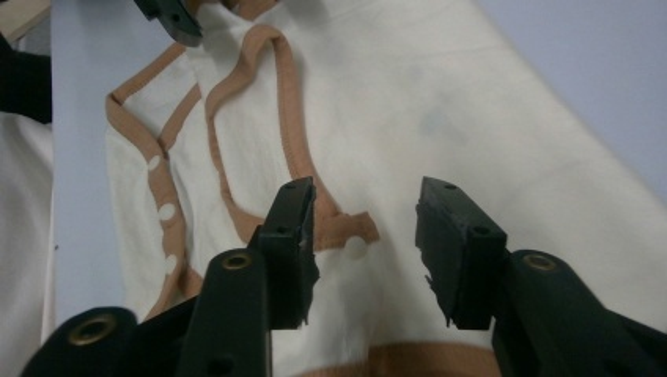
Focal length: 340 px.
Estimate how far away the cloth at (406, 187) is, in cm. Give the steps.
True span ≈ 25.0 cm
Endpoints: (112, 187), (644, 187)
Span in pixels = 644 − 112 = 532 px
Depth = focal length × true span ÷ span in pixels = 340 × 25.0 ÷ 532 = 16.0 cm
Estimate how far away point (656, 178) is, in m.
0.15
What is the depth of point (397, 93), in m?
0.18
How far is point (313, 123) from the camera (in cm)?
17.9
